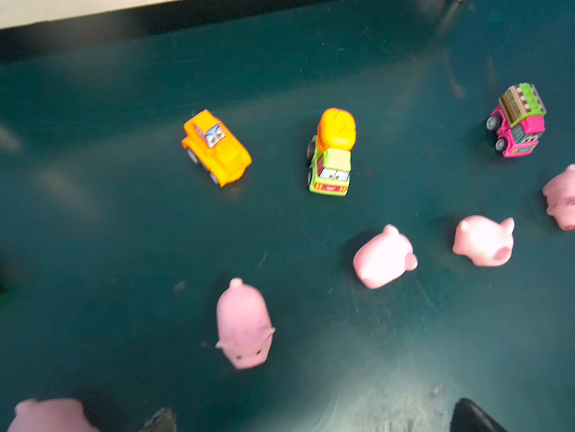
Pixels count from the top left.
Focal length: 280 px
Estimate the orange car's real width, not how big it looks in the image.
about 3.1 cm
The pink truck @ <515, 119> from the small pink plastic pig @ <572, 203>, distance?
about 8.1 cm
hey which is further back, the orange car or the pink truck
the pink truck
